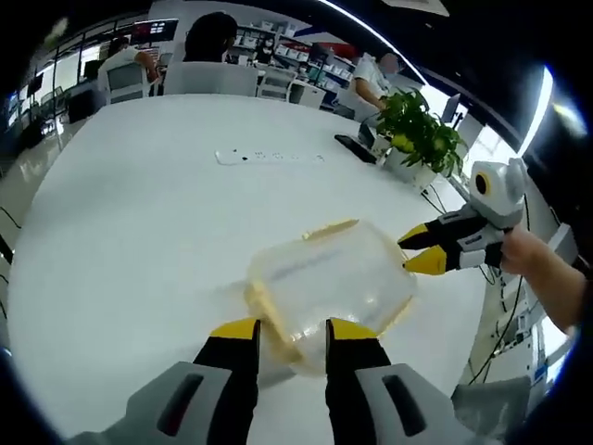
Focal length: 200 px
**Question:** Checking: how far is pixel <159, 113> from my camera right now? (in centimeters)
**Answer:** About 41 centimeters

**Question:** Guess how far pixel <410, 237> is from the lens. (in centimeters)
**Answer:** About 21 centimeters

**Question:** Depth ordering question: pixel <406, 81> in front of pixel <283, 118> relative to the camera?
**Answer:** No

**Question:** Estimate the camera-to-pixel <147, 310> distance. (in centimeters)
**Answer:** About 14 centimeters

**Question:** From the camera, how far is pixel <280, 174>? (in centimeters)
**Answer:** About 36 centimeters

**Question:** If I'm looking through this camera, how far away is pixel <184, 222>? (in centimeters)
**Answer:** About 22 centimeters

